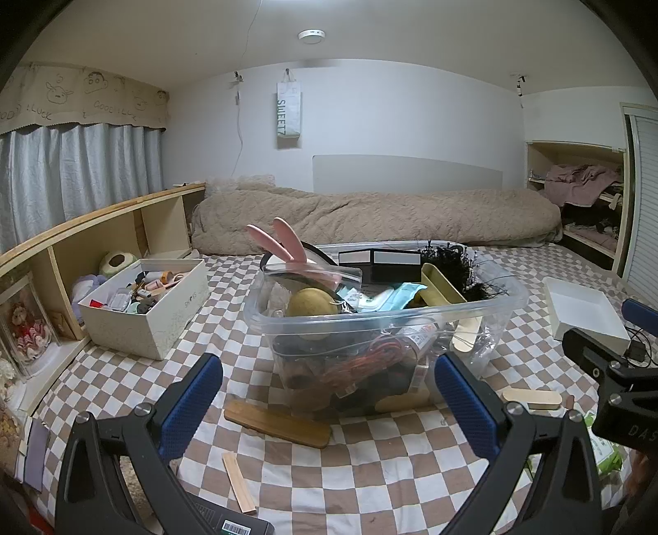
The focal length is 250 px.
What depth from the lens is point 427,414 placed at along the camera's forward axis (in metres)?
0.330

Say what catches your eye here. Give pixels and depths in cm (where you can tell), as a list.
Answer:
- pale wooden stick (533, 398)
- dark wooden board (278, 424): 32.8 cm
- thin wooden strip (239, 482): 23.2 cm
- clear plastic container (519, 294)

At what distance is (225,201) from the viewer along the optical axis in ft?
3.337

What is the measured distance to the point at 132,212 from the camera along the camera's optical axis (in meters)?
0.866

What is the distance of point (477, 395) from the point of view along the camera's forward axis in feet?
0.238

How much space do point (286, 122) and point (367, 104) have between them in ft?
1.434

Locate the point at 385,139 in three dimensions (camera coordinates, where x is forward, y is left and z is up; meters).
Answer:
(1.147, -0.308, 0.743)

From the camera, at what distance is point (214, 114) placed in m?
1.059

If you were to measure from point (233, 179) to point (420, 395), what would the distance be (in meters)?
1.244

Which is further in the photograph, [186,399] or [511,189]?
[511,189]

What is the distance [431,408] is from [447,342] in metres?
0.121

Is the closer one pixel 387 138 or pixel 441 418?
pixel 441 418

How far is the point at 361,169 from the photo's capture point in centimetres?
121.4

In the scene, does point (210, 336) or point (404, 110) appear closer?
point (210, 336)

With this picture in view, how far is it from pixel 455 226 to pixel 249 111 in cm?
116.9

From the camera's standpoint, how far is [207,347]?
49.1 centimetres

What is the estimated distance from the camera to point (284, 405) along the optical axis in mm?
371

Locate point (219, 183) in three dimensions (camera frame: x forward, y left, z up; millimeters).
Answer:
(1130, 541, 497)
